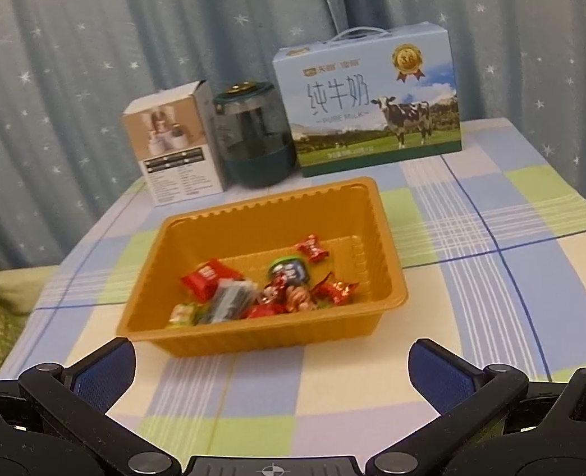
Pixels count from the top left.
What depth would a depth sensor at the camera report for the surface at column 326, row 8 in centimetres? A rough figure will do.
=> 68 centimeters.
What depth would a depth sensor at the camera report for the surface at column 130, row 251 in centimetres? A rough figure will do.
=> 63 centimeters.
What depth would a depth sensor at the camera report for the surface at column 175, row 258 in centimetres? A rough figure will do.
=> 51 centimeters.
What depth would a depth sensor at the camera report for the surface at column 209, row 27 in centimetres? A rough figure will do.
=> 80 centimeters.
